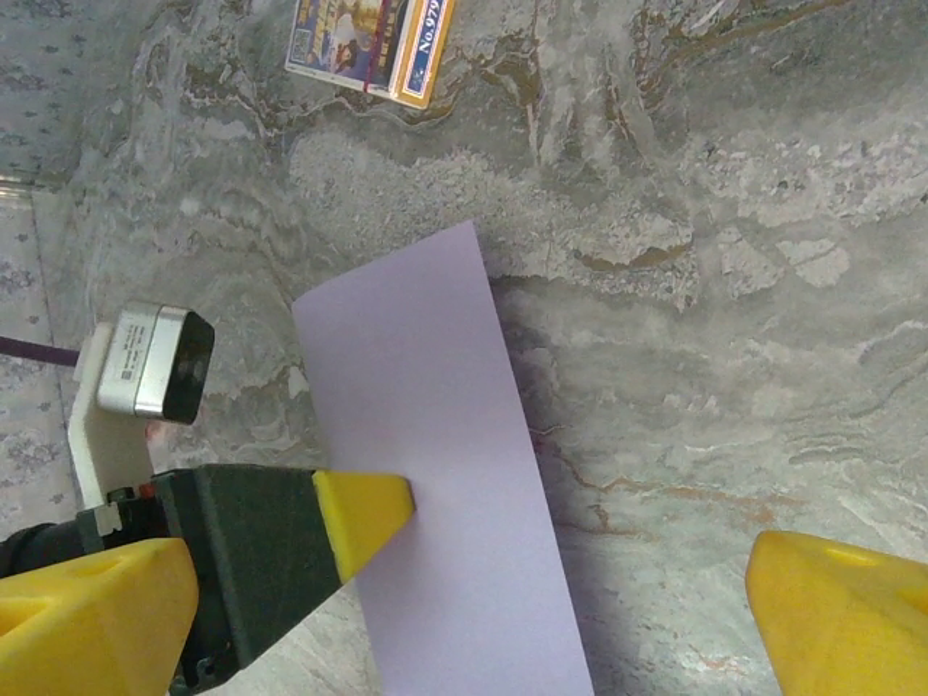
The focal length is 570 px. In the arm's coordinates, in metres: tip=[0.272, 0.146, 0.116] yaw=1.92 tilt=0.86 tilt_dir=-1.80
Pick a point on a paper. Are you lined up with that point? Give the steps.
Paper: pixel (466, 601)
Where the gripper would land if it went straight down: (712, 460)
Gap right in the image ≈ -0.071 m
Gap up in the image ≈ -0.053 m
Image right, in the arm's axes = (cos(yaw), sin(yaw)) = (cos(1.92), sin(1.92)) = (-0.342, 0.940)
Image up, in the arm's axes = (-sin(yaw), cos(yaw)) = (-0.940, -0.342)
Move = gap right × image right + gap up × image up = -0.071 × (-0.342, 0.940) + (-0.053) × (-0.940, -0.342) = (0.074, -0.049) m
Target = tip + move = (0.272, 0.146) + (0.074, -0.049) = (0.346, 0.097) m
Distance to move = √(0.074² + (-0.049)²) = 0.089 m
Lined up (within 0.02 m)? 0.089 ≥ 0.02, so no
